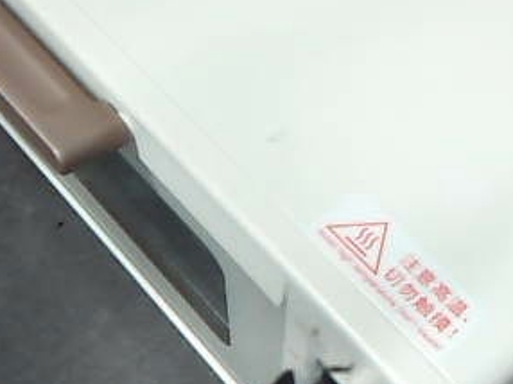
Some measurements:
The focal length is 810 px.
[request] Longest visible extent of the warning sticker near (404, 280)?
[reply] ~53 mm
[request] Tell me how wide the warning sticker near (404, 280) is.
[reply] ~21 mm
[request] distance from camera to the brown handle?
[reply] ~264 mm
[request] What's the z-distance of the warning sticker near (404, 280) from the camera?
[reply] ~230 mm
